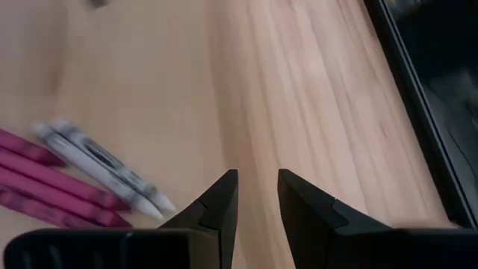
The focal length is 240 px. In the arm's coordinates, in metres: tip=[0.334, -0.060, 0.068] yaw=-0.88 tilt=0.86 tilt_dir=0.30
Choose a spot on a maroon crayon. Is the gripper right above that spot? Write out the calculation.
Maroon crayon: pixel (13, 161)
Spot straight below the gripper: (208, 201)
Gap right in the image ≈ -0.114 m
Gap up in the image ≈ 0.013 m
Image right, in the arm's axes = (cos(yaw), sin(yaw)) = (cos(-0.88), sin(-0.88)) = (0.637, -0.771)
Image up, in the arm's axes = (-sin(yaw), cos(yaw)) = (0.771, 0.637)
Move = gap right * image right + gap up * image up = -0.114 * (0.637, -0.771) + 0.013 * (0.771, 0.637) = (-0.063, 0.096) m
Target = tip + move = (0.334, -0.060) + (-0.063, 0.096) = (0.271, 0.036) m
Length of the move = sqrt((-0.063)^2 + 0.096^2) = 0.115 m
Lined up (within 0.02 m)? 0.115 >= 0.02, so no
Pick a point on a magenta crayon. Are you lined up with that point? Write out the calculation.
Magenta crayon: pixel (13, 143)
Spot straight below the gripper: (208, 201)
Gap right in the image ≈ -0.117 m
Gap up in the image ≈ 0.023 m
Image right, in the arm's axes = (cos(yaw), sin(yaw)) = (cos(-0.88), sin(-0.88)) = (0.637, -0.771)
Image up, in the arm's axes = (-sin(yaw), cos(yaw)) = (0.771, 0.637)
Move = gap right * image right + gap up * image up = -0.117 * (0.637, -0.771) + 0.023 * (0.771, 0.637) = (-0.057, 0.105) m
Target = tip + move = (0.334, -0.060) + (-0.057, 0.105) = (0.277, 0.045) m
Length of the move = sqrt((-0.057)^2 + 0.105^2) = 0.119 m
Lined up (within 0.02 m)? 0.119 >= 0.02, so no
